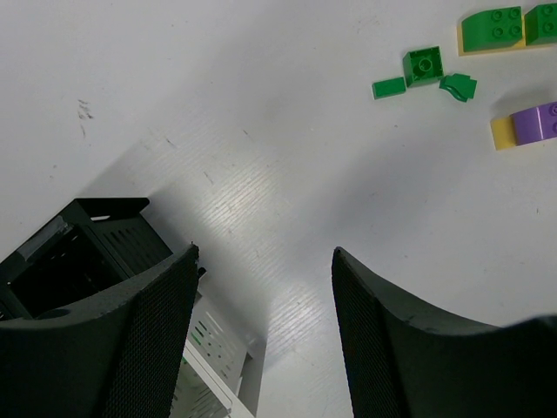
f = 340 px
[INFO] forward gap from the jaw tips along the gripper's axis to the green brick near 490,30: 270 mm
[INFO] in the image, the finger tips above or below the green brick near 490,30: Below
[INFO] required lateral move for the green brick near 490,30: Right
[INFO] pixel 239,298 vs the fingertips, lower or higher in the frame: Lower
